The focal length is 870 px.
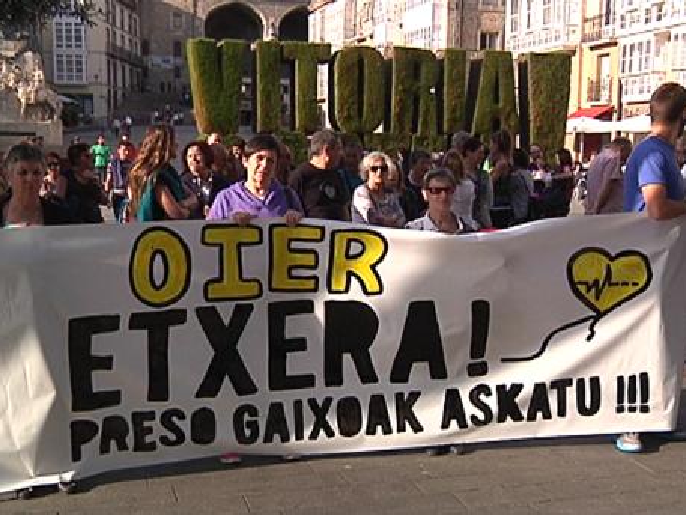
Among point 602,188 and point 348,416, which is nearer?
point 348,416

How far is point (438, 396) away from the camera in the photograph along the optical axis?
4.61 meters

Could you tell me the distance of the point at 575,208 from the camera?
23524mm

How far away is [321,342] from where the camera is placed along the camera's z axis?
4.46m

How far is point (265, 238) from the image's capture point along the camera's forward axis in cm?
438

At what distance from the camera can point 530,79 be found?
20.3 meters

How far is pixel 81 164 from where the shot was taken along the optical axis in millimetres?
8159

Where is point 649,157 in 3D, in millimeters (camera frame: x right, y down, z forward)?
(1628, -532, 4639)

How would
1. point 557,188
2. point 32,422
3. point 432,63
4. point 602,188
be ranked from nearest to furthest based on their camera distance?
1. point 32,422
2. point 602,188
3. point 557,188
4. point 432,63

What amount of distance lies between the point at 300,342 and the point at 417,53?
16.5 m

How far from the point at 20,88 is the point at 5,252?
32.2m

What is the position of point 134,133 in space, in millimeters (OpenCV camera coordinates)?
(-14784, -8806, 61561)

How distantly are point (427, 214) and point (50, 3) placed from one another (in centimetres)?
1072

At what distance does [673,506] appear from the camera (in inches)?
162

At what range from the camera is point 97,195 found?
8238mm

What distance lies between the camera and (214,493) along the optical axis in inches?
165

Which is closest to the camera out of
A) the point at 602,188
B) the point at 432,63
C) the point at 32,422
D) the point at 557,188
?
the point at 32,422

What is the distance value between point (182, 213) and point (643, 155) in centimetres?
265

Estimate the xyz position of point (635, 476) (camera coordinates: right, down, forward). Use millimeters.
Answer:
(1505, 1126, 4486)

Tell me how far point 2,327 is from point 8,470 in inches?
26.8

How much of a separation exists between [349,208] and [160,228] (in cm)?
244

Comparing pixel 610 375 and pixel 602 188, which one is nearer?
pixel 610 375

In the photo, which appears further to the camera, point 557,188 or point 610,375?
point 557,188
